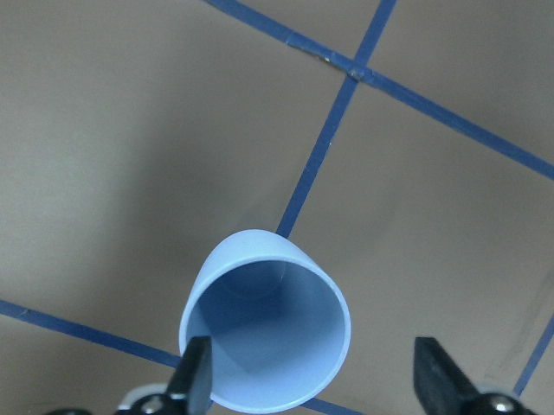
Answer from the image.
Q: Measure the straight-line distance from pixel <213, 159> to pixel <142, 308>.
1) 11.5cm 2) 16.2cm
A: 1
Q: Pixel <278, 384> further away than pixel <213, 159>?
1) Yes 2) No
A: 2
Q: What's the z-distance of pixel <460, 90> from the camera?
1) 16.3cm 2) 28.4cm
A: 2
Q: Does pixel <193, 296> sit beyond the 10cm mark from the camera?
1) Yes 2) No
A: 1
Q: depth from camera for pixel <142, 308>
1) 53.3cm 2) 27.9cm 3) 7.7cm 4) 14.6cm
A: 2
